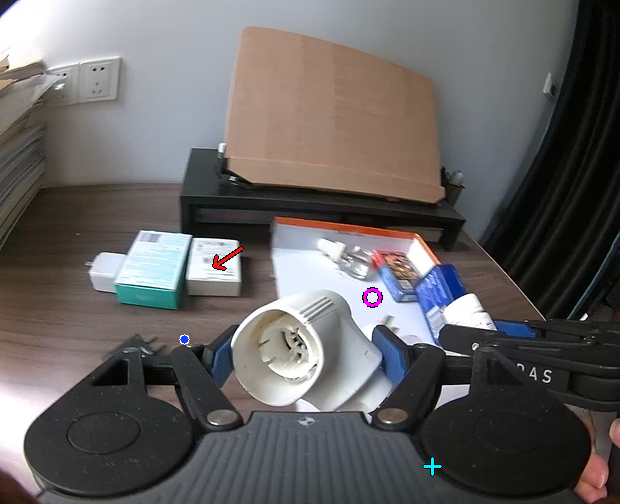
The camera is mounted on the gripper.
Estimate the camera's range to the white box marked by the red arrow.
I'd estimate 12.0 inches.

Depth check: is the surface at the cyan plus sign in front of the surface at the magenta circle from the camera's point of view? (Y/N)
Y

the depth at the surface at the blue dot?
Roughly 9.9 inches from the viewpoint.

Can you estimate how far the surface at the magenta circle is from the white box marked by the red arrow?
Roughly 7.7 inches in a straight line.

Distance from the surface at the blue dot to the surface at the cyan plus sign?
About 10.1 inches, straight-line.

